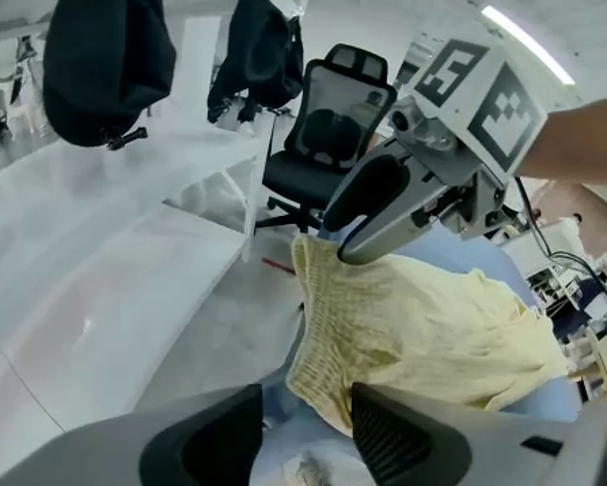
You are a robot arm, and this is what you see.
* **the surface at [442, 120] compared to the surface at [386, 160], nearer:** surface at [442, 120]
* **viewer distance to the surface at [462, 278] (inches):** 10.5
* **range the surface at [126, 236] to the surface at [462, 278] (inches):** 44.3
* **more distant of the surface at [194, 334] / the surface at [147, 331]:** surface at [194, 334]
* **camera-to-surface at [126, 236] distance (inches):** 29.4
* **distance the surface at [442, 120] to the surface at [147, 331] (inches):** 30.2
